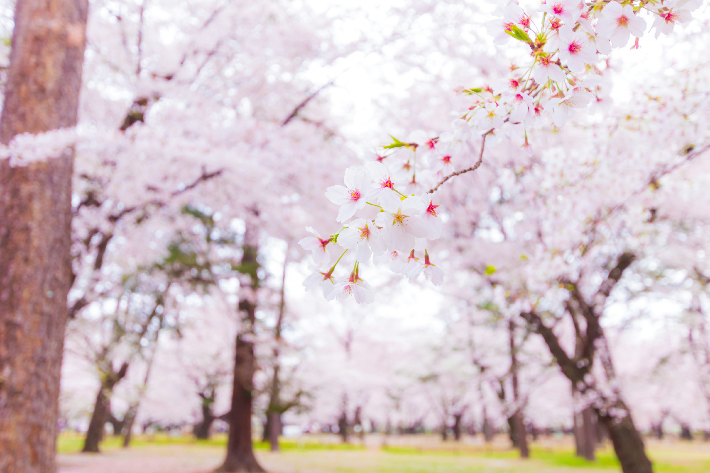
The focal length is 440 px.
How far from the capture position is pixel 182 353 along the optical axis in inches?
773

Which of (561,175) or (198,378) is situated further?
(198,378)

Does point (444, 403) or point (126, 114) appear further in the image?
point (444, 403)

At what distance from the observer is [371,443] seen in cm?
2698

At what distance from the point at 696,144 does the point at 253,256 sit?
27.2 ft

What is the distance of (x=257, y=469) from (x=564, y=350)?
6.46m

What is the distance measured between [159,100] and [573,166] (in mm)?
5058

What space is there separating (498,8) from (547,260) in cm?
257

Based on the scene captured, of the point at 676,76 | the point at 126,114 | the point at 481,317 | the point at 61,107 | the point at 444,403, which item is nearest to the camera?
the point at 676,76

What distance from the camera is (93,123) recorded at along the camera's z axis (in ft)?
22.2

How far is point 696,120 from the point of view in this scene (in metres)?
2.74

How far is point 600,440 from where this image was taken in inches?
904

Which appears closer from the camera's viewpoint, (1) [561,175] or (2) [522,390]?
(1) [561,175]

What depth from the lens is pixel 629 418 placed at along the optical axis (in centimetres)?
641

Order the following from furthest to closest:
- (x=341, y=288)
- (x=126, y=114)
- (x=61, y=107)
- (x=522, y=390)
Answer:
1. (x=522, y=390)
2. (x=126, y=114)
3. (x=61, y=107)
4. (x=341, y=288)

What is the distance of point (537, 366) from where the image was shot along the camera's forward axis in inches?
741

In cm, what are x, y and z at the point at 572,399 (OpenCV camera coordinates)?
(422, 315, 844)

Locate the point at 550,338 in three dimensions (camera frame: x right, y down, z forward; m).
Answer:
(3.05, 1.59, 6.81)

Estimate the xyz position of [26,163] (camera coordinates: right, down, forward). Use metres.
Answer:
(-2.47, -0.55, 3.28)

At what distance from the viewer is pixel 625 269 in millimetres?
7406

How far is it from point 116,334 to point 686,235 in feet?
38.3

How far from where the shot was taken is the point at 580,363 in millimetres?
6762

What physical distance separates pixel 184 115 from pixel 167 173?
0.83 meters
